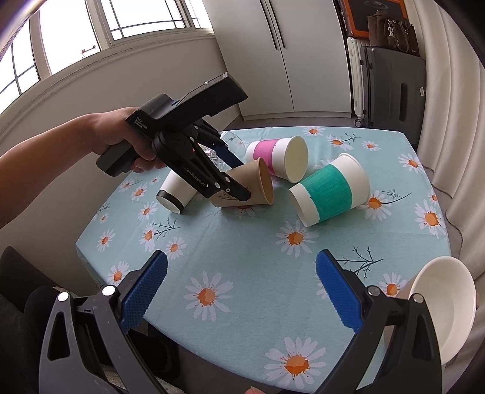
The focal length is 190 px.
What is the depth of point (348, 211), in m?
0.231
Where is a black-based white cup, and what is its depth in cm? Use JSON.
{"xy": [176, 194], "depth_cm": 30.3}
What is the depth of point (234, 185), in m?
0.229
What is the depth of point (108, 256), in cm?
30.6
